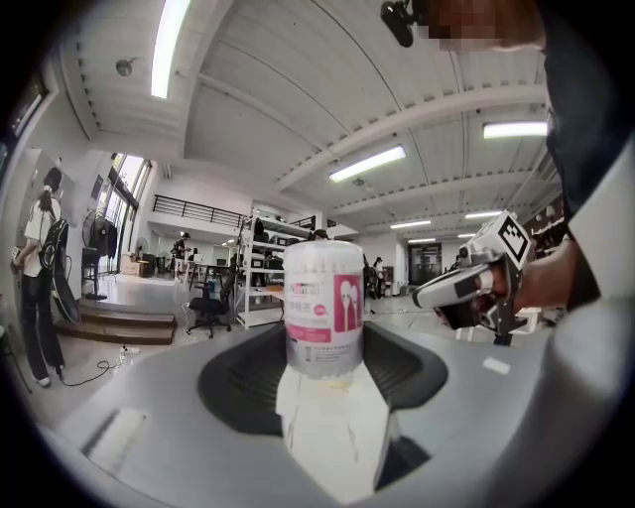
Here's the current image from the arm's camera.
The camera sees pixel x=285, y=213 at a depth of 9.04 metres.
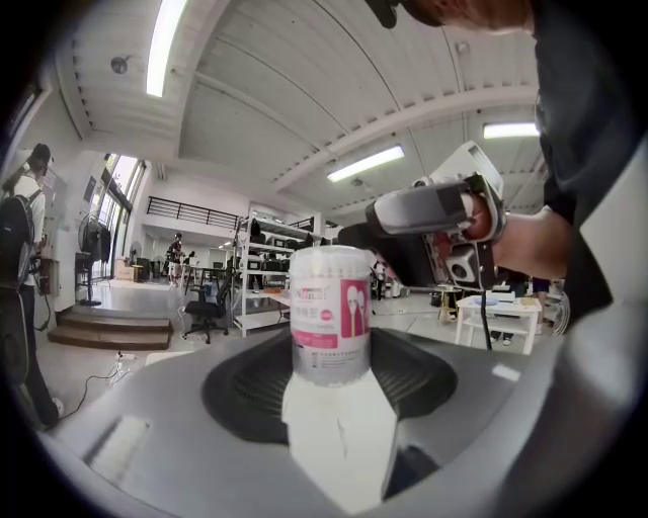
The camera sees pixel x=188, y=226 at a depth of 5.63 metres.
